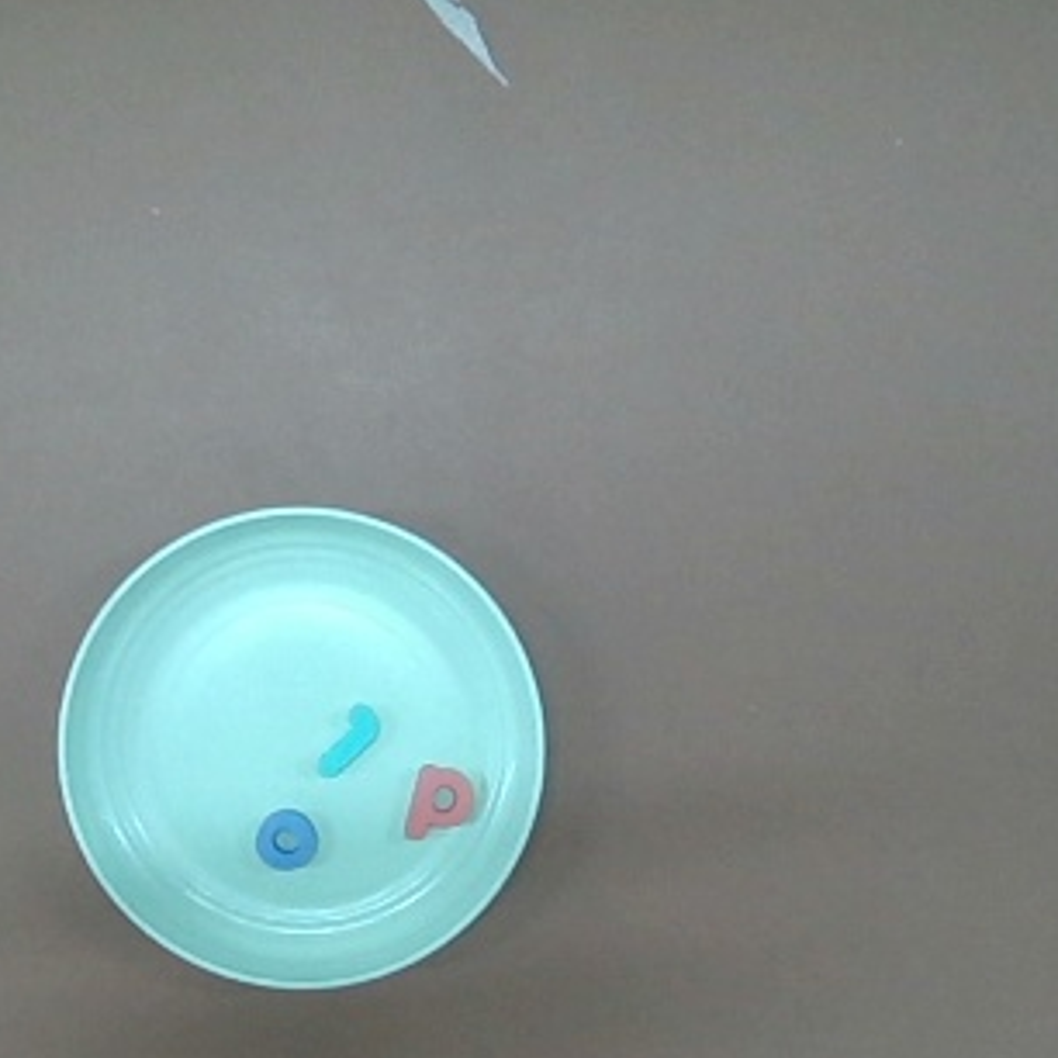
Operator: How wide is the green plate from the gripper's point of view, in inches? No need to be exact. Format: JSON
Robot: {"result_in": 8}
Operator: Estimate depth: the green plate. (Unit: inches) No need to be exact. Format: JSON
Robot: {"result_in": 22}
